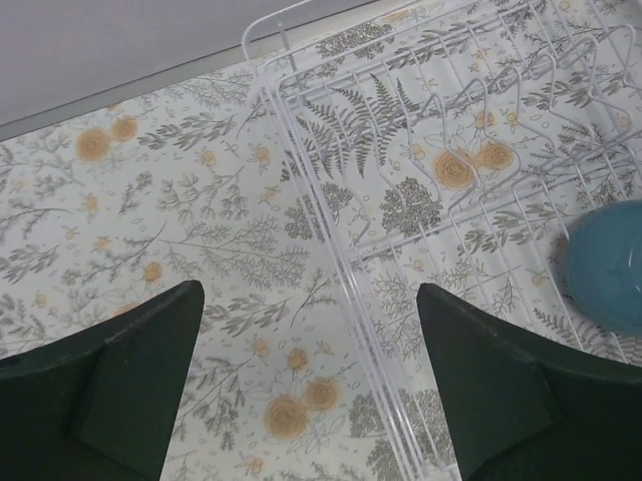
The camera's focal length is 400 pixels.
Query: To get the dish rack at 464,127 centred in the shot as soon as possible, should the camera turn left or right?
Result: Right.
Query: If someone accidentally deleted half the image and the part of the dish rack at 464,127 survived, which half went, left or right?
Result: Left.
